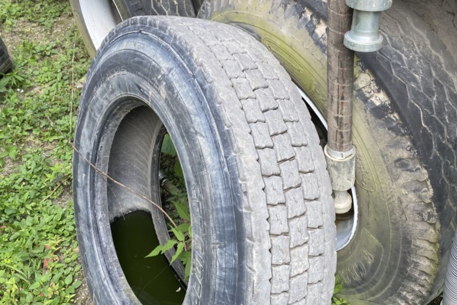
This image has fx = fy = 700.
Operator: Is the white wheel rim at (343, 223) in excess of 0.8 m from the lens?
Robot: yes
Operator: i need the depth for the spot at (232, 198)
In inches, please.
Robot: 58.1 in
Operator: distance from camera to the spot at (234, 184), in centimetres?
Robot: 147.2 cm
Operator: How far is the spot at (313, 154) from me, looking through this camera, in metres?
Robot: 1.547 m
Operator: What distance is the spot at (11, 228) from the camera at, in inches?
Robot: 88.3 in
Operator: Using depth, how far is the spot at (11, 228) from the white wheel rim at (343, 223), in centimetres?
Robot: 110.6 cm
